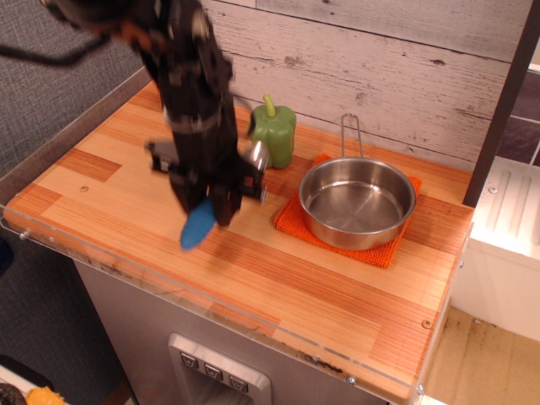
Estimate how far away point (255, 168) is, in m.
0.383
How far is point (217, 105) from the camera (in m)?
0.364
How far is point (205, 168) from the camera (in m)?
0.384
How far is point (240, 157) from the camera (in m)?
0.392
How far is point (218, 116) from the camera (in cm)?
35.8
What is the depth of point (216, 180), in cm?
40.2
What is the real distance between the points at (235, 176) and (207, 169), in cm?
2.3
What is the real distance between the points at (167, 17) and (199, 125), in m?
0.090
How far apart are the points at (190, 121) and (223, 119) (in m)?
0.033
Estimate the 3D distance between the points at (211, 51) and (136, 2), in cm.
9.6
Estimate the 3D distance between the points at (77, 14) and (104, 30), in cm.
4.1
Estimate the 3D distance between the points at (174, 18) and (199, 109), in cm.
7.9
